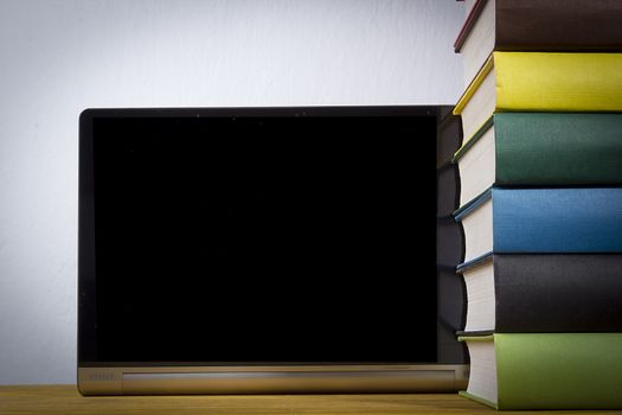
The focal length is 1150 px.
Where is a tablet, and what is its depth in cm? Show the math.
Pixel: (267, 251)
Edges: (78, 248), (459, 255)
Size in the image = sqrt((459 - 78)^2 + (255 - 248)^2) = 381 px
True size: about 24.6 cm
Distance = focal length * true size / size in the image = 1150 * 24.6 / 381 = 74.3 cm
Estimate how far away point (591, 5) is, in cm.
65.3
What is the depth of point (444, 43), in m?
0.96
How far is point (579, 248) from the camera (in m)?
0.65
